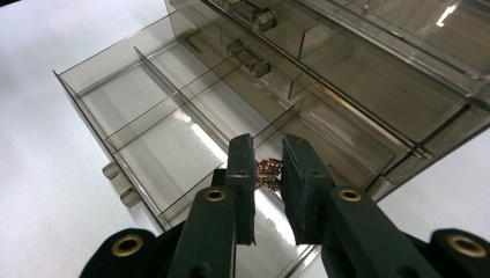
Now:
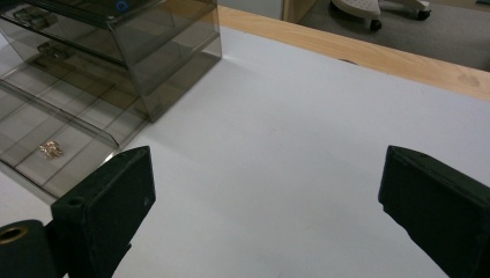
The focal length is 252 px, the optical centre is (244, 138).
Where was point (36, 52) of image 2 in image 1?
[191, 27]
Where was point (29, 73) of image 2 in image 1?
[179, 56]
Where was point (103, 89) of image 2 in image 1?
[282, 115]
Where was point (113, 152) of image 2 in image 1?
[308, 246]
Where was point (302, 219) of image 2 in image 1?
out of view
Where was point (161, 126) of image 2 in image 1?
hidden
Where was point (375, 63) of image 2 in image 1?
out of view
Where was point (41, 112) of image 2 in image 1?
[197, 130]
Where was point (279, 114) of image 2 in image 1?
out of view
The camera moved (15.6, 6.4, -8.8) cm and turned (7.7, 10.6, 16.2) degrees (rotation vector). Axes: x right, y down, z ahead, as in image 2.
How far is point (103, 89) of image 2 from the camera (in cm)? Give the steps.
In image 1: (282, 115)
Lens distortion: small
Corrected for the turn = (282, 115) rotated by (-7.7, -10.6, -16.2) degrees = (233, 146)
Disparity in x = 233 − 103 = 130 px
Pixels from centre = 233 − 244 = -11 px
Depth = (focal length × move right − pixels from centre × move ahead) / disparity = (252 × 15.6 − (-11) × (-8.8)) / 130 = (3931.2 − 96.8) / 130 = 3834.4 / 130 = 29.5 cm
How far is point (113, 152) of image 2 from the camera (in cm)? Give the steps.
In image 1: (308, 246)
Lens distortion: small
Corrected for the turn = (308, 246) rotated by (-7.7, -10.6, -16.2) degrees = (296, 266)
Disparity in x = 296 − 113 = 183 px
Pixels from centre = 296 − 244 = 52 px
Depth = (focal length × move right − pixels from centre × move ahead) / disparity = (252 × 15.6 − 52 × (-8.8)) / 183 = (3931.2 − (-457.6)) / 183 = 4388.8 / 183 = 24.0 cm
